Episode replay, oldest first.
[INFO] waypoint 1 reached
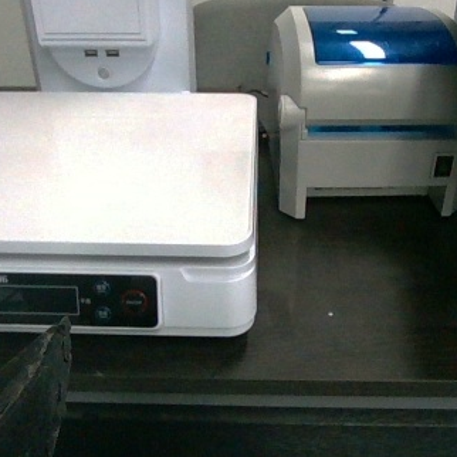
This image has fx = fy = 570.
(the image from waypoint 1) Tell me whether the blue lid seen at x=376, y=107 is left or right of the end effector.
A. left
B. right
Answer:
B. right
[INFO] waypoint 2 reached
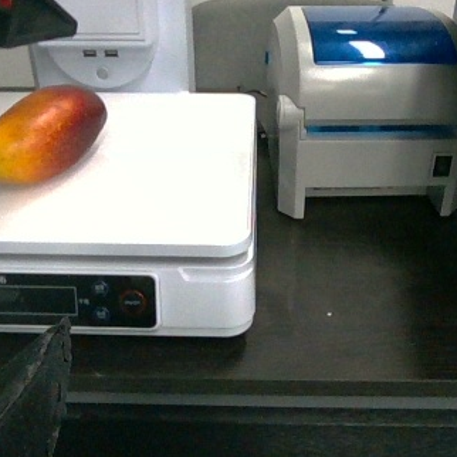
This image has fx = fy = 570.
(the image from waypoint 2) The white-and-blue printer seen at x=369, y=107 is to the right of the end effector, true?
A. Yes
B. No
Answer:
A. Yes
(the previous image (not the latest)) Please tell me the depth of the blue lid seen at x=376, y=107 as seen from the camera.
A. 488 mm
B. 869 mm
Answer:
A. 488 mm
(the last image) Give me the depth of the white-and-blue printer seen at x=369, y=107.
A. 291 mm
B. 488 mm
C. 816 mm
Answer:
B. 488 mm
